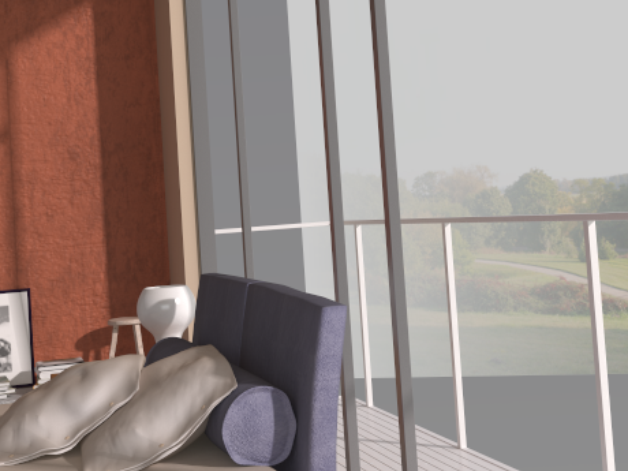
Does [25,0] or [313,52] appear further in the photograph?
[313,52]

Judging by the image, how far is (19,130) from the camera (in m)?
7.16

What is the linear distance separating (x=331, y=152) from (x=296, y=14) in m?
21.3

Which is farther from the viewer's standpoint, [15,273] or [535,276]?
[535,276]

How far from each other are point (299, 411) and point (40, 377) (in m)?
3.98

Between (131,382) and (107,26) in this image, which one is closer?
(131,382)

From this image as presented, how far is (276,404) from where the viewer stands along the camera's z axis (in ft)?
9.73

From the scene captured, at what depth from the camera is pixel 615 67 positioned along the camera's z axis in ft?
73.4

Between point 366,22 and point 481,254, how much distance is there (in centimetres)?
526

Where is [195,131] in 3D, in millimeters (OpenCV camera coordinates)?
(-659, -583, 6810)

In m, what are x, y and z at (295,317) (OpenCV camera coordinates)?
(-0.04, 0.20, 3.09)

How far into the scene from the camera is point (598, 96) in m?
22.5

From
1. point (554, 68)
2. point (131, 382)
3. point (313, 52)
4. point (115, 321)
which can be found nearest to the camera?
point (131, 382)

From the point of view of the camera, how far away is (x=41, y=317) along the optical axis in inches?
283

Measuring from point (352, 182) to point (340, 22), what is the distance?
10.8 ft

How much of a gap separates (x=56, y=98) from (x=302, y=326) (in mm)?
4562

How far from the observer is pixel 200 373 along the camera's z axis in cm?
314

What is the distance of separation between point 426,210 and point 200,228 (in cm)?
1750

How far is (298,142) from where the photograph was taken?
82.6 feet

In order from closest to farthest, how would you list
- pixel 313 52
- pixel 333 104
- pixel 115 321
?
1. pixel 333 104
2. pixel 115 321
3. pixel 313 52

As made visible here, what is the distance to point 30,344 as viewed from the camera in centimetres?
712

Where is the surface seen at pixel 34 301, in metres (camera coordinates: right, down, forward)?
(-1.61, 0.37, 7.19)

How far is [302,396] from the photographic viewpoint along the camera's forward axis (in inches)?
116
